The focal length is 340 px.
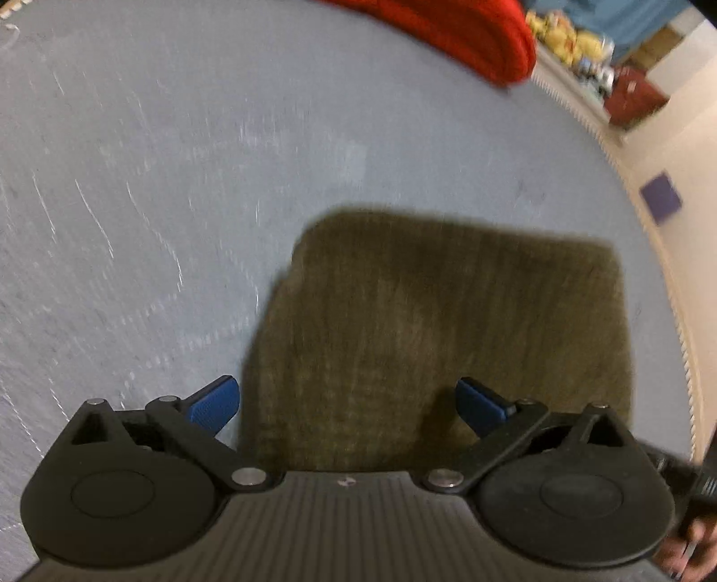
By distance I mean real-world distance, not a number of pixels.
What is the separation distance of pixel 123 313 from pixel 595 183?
1114 millimetres

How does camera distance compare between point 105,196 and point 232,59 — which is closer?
point 105,196

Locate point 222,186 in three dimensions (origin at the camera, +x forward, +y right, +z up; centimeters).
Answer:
(23.6, -9.9, 8.8)

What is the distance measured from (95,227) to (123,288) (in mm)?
55

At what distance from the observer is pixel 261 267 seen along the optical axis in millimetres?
226

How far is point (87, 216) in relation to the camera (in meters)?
0.178

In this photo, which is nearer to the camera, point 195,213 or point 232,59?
point 195,213

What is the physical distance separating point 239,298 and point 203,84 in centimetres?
24.3

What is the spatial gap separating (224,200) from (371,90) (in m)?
0.285

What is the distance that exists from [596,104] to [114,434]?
1805 mm

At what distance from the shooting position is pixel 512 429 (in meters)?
0.080

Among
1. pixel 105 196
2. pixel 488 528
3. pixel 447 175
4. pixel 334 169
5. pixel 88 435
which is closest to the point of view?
pixel 488 528

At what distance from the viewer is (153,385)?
0.165 m

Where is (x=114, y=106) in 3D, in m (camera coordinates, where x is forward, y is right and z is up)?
(0.215, -0.222, 0.181)

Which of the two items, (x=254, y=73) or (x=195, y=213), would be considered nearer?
(x=195, y=213)

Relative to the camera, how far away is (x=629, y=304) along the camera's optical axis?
538 mm

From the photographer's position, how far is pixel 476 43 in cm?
54.7

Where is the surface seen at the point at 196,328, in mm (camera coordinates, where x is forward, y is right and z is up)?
(190, -95, -18)

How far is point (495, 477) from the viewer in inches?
2.42

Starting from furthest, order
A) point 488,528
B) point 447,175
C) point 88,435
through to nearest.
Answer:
point 447,175 > point 88,435 > point 488,528

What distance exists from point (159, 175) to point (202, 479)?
23.6 cm

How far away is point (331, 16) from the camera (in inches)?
18.54

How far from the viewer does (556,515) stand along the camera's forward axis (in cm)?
4.5
